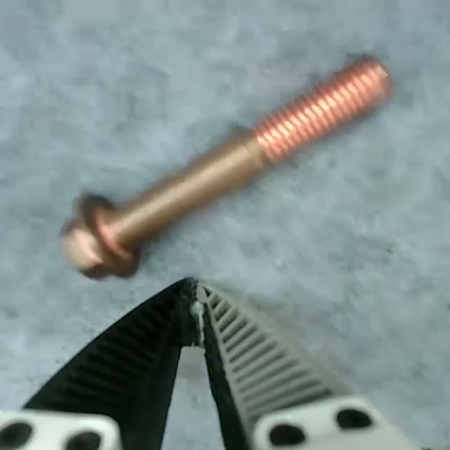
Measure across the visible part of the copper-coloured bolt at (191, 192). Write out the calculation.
True span ~ 7.9 cm
Edge pixels: (68, 254), (382, 99)
Span in the image = sqrt((382 - 68)**2 + (254 - 99)**2) = 350 px
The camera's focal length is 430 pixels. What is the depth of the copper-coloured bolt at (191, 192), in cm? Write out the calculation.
Distance from the camera = focal length * true span / span in the image = 430 * 7.9 / 350 = 9.7 cm
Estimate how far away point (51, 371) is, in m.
0.138
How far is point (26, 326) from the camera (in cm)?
12.6
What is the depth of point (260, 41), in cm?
8.4
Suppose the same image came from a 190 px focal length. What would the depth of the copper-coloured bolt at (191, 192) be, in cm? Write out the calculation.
Distance from the camera = focal length * true span / span in the image = 190 * 7.9 / 350 = 4.3 cm
